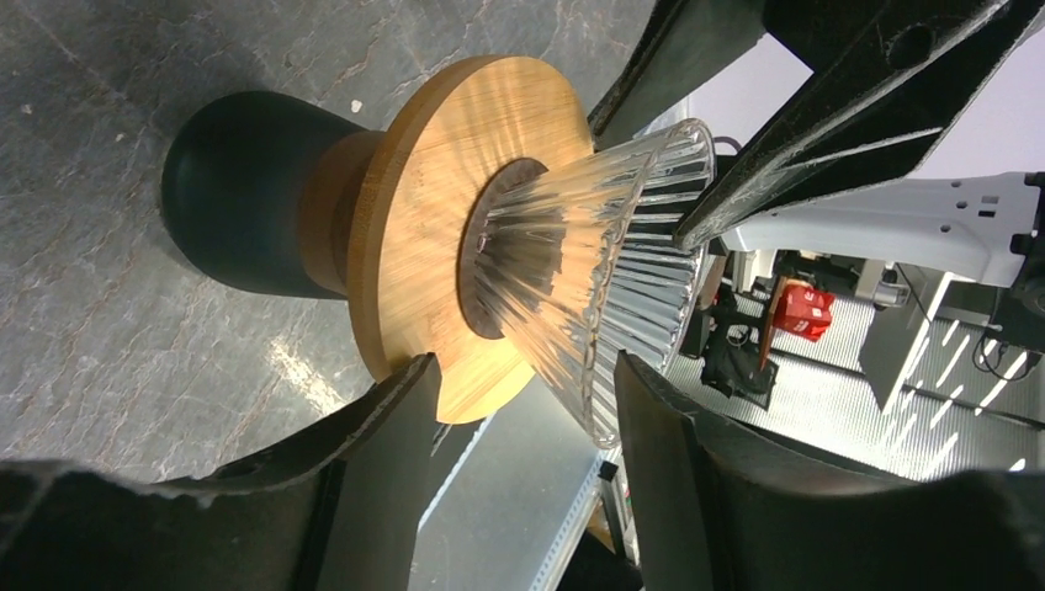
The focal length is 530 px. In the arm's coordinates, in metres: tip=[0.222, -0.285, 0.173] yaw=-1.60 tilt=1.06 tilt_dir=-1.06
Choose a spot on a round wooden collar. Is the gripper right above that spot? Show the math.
Round wooden collar: at (494, 113)
Where the gripper would land: (521, 362)
Offset right in the image ≈ 0.020 m (measured in the arm's xy plane; from this camera angle, the point appears left of the landing spot)
Offset up in the image ≈ 0.065 m
Image right, in the arm's axes = (cos(yaw), sin(yaw)) = (cos(-1.60), sin(-1.60)) = (-0.029, -1.000)
Image up, in the arm's axes = (-sin(yaw), cos(yaw)) = (1.000, -0.029)
Move = offset right × image right + offset up × image up = 0.020 × (-0.029, -1.000) + 0.065 × (1.000, -0.029) = (0.064, -0.022) m
New position = tip + move = (0.222, -0.285) + (0.064, -0.022) = (0.286, -0.307) m
Distance to move = √(0.064² + (-0.022)²) = 0.068 m
Lined up (within 0.02 m)? 0.068 ≥ 0.02, so no
